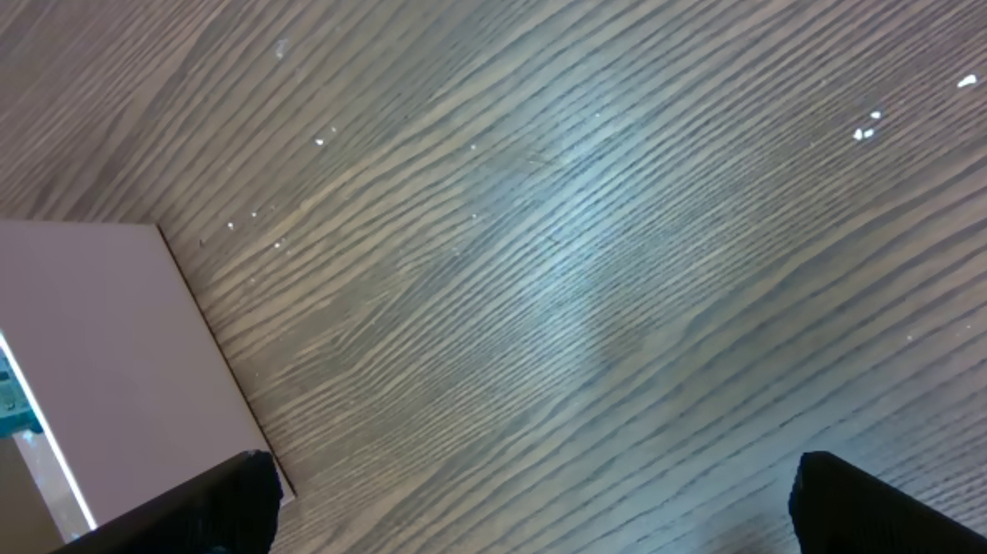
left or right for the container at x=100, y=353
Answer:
left
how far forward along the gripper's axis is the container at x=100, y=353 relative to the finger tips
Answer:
14.4 centimetres
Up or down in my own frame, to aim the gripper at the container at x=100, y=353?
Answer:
down
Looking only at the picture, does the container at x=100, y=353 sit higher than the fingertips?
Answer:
yes
